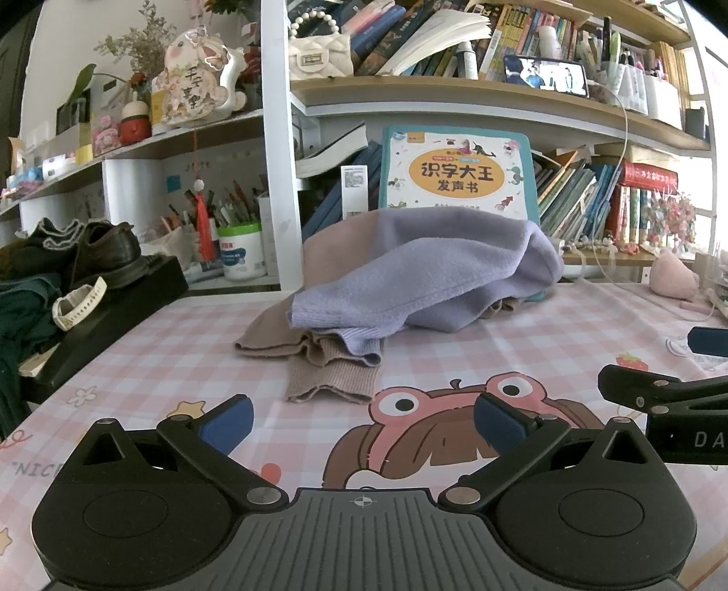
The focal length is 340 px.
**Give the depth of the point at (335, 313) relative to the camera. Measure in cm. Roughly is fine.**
I'd say 29 centimetres.

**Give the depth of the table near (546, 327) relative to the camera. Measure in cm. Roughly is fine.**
I'd say 35 centimetres.

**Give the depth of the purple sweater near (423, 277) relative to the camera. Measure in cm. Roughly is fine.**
I'd say 30 centimetres.

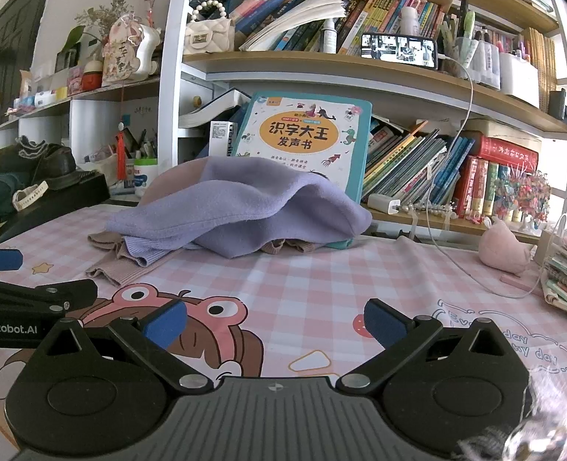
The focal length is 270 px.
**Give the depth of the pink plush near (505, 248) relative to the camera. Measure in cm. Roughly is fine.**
I'd say 35 centimetres.

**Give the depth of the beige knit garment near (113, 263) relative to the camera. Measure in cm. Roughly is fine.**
I'd say 28 centimetres.

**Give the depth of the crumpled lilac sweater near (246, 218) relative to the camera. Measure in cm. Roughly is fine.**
I'd say 30 centimetres.

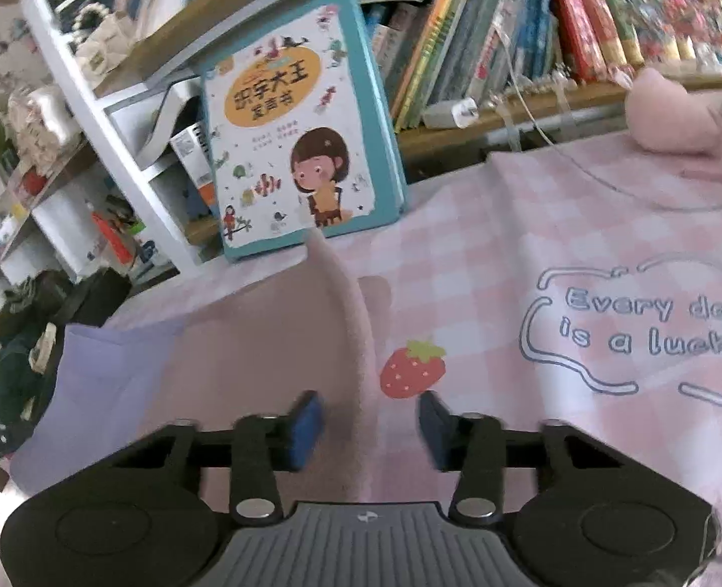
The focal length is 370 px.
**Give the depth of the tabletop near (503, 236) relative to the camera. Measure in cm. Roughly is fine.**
I'd say 25 centimetres.

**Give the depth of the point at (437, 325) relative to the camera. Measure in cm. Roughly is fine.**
I'd say 22 centimetres.

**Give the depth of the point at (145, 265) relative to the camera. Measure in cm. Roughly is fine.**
I'd say 68 centimetres.

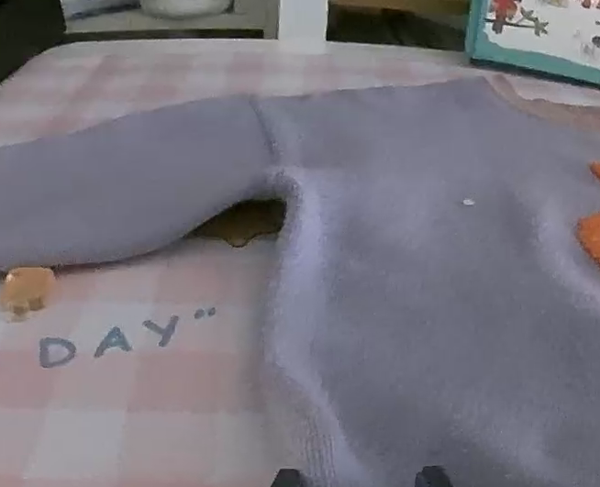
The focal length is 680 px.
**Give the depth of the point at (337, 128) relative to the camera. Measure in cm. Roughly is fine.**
I'd say 33 centimetres.

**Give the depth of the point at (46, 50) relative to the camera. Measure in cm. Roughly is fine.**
I'd say 53 centimetres.

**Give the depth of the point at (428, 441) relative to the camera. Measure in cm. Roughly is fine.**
I'd say 16 centimetres.

